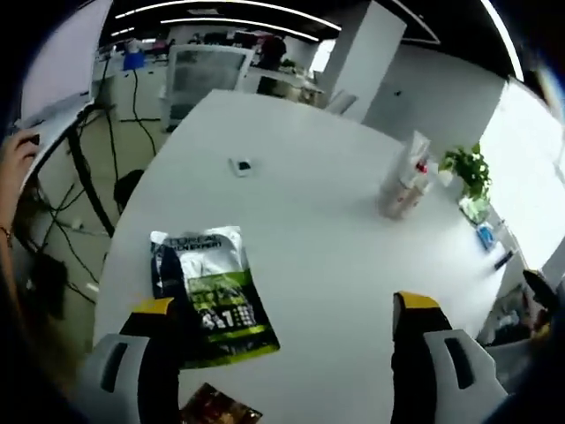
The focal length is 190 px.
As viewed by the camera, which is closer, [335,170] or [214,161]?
[214,161]

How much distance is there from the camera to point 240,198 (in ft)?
0.909

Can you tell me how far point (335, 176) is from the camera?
0.409 meters

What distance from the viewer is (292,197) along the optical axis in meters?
0.312

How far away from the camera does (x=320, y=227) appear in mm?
282

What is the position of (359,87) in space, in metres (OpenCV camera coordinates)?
(1.099, -1.853, 2.173)

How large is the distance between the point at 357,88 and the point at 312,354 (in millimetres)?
3029

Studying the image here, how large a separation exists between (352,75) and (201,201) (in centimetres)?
283.7

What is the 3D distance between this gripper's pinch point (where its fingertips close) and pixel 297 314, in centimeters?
8.4

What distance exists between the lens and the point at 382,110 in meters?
2.717

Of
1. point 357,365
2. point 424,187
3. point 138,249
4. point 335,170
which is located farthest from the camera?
point 335,170

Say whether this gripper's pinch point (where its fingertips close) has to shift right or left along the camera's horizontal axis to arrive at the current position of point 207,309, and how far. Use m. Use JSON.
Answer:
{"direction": "left", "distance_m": 0.074}

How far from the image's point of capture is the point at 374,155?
24.81 inches

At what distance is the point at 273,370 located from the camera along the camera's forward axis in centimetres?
13.1

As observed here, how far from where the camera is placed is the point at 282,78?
2.035m

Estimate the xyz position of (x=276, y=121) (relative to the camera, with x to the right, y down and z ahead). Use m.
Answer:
(-0.029, -0.293, 0.559)

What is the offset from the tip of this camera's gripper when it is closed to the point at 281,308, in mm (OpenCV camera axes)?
(-2, 53, 57)

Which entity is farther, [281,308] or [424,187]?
[424,187]

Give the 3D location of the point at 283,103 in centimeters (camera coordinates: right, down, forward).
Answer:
(-0.9, -50.6, 77.5)

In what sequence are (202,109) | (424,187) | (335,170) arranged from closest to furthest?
(424,187) < (335,170) < (202,109)

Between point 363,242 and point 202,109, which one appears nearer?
point 363,242

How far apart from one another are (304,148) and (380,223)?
0.262m

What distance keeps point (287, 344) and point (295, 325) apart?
0.078 ft

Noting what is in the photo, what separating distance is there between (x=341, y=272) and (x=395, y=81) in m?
3.689

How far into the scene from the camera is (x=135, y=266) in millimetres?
156

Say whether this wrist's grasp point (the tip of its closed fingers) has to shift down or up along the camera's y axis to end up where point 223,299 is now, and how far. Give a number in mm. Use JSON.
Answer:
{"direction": "down", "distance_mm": 38}

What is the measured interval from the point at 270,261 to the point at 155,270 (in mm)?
136
